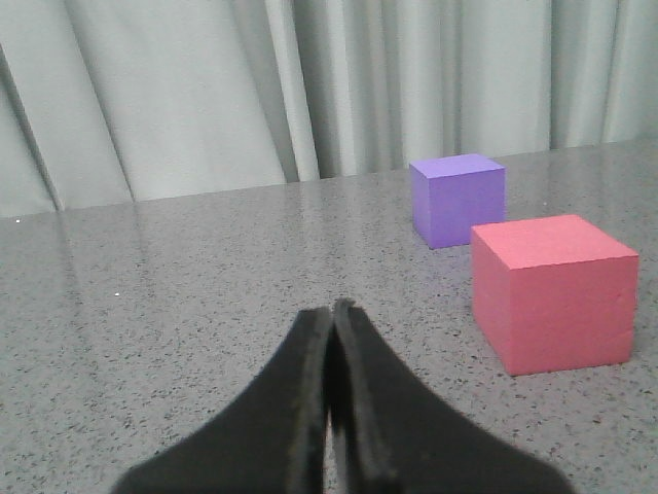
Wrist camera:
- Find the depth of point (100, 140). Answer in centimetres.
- Around 61.9 cm.
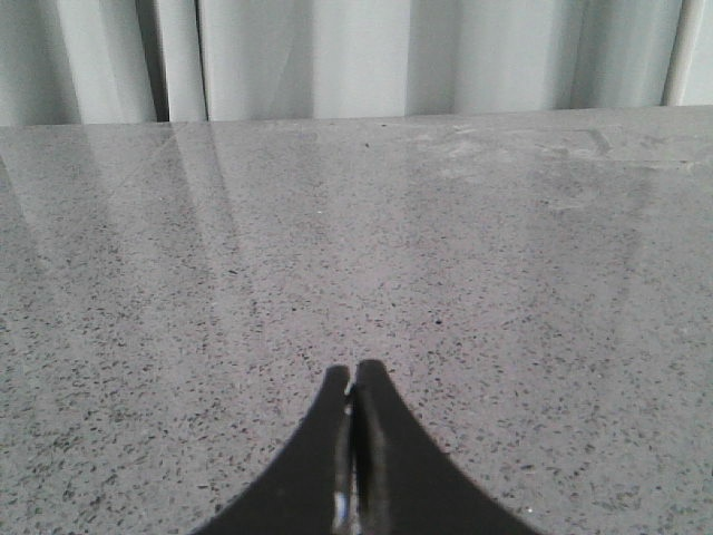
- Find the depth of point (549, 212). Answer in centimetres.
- Around 38.6 cm.
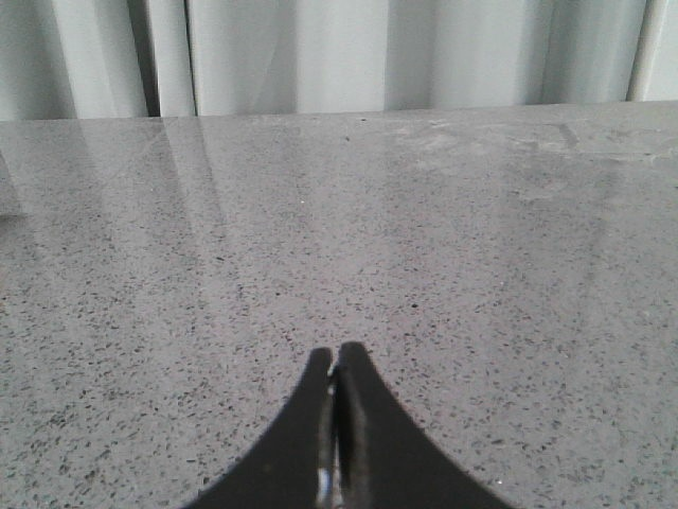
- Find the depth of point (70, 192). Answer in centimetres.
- Around 42.9 cm.
